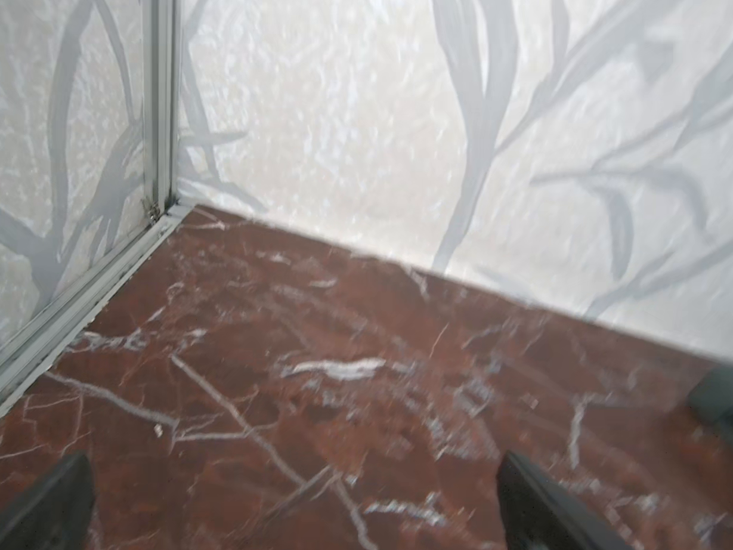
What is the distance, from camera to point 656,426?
440 millimetres

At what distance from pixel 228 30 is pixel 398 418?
0.418 metres

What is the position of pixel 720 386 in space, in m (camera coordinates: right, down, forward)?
(0.330, 0.096, 0.457)

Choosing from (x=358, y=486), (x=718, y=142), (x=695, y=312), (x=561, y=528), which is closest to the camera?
(x=561, y=528)

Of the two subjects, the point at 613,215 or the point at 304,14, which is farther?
the point at 613,215

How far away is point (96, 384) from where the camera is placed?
27.0cm

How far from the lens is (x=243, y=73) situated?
1.455ft

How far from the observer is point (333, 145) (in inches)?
19.09

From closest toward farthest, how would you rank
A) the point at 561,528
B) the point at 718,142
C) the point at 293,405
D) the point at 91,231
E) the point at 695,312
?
the point at 561,528, the point at 293,405, the point at 91,231, the point at 718,142, the point at 695,312

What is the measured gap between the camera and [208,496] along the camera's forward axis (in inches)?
9.74

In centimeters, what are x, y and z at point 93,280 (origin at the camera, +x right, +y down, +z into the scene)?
(-30.5, 0.6, 40.2)

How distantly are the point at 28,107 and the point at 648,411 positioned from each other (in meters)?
0.621

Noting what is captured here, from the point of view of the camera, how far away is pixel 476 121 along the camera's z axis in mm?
471

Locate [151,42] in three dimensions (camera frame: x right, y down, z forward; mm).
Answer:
(-246, -250, 410)

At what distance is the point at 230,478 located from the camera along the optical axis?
260 mm

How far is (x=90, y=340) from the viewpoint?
0.968 ft

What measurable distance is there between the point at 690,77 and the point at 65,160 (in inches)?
24.29

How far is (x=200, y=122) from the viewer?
0.472 m

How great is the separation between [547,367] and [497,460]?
145mm

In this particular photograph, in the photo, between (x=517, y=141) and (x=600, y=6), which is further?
(x=517, y=141)

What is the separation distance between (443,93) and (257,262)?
0.888 feet

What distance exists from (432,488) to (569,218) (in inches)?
14.14

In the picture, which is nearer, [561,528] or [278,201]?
[561,528]
